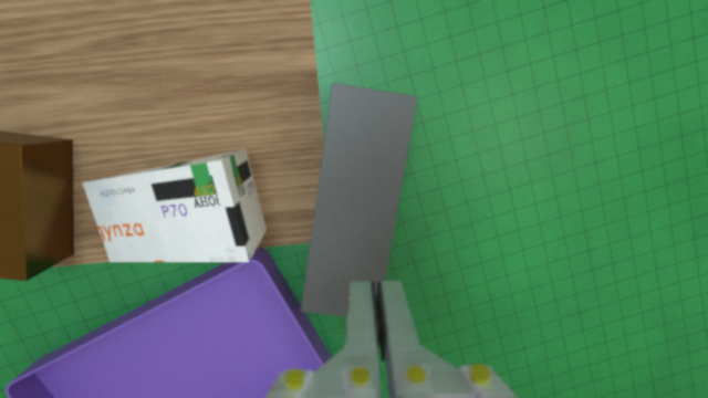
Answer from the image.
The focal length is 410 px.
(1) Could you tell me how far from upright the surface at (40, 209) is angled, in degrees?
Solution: About 0°
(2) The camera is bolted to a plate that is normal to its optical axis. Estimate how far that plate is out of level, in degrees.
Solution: About 13°
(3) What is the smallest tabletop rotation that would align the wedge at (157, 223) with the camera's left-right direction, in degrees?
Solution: About 11°
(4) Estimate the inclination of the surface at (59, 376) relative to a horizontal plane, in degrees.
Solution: About 0°
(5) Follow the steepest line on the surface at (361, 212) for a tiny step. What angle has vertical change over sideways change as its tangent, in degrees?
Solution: About 0°
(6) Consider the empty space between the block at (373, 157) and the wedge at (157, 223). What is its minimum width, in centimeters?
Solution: About 3.3 cm
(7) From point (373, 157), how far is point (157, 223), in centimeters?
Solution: About 14.6 cm
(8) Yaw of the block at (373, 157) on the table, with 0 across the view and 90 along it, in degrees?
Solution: About 81°
